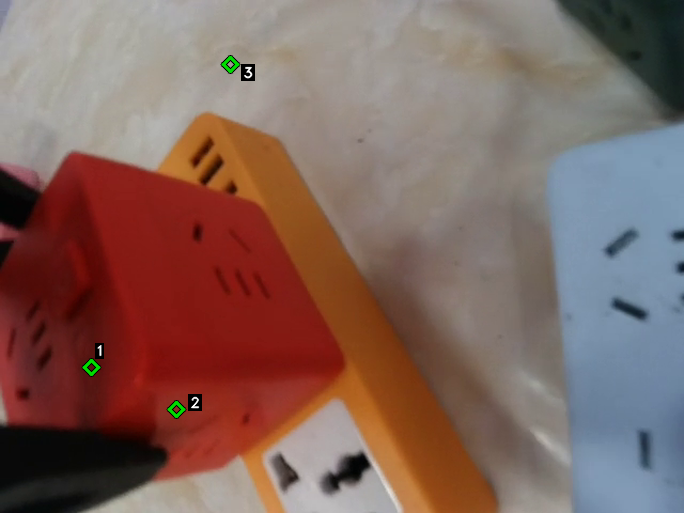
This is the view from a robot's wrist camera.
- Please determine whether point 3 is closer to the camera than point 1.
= no
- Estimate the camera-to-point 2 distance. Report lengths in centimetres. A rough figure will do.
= 10
